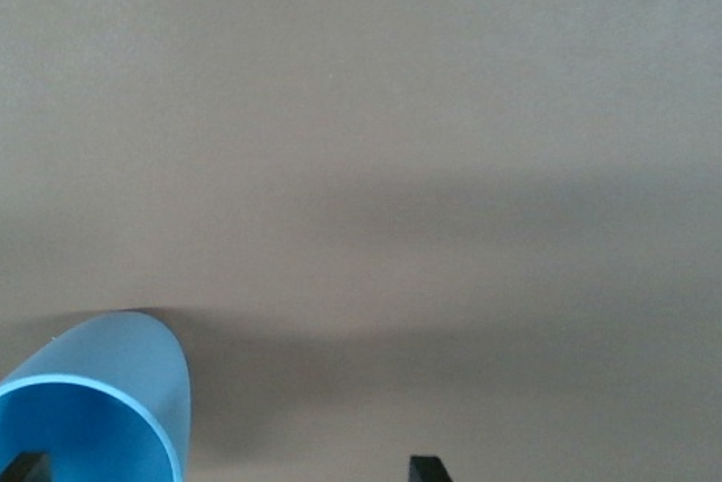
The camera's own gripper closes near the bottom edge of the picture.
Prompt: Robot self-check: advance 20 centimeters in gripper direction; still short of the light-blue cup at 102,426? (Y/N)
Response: N.

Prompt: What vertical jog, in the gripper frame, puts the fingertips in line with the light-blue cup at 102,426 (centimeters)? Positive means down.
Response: 4.2

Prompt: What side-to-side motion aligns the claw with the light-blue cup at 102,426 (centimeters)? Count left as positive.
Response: 7.2

